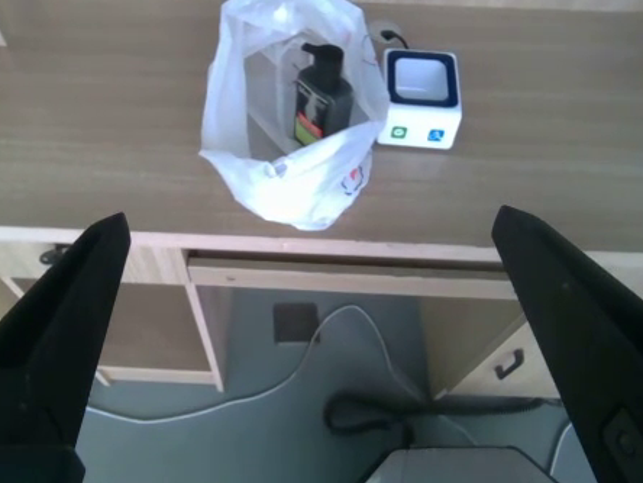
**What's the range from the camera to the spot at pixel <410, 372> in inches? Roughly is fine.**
Its depth is about 46 inches.

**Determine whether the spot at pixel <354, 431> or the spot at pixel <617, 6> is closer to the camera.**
That would be the spot at pixel <617, 6>.

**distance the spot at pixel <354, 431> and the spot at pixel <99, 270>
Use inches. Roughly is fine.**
~42 inches

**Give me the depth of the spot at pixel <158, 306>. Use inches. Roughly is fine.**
Roughly 43 inches.

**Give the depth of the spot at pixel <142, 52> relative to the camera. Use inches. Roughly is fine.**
I'd say 27 inches.

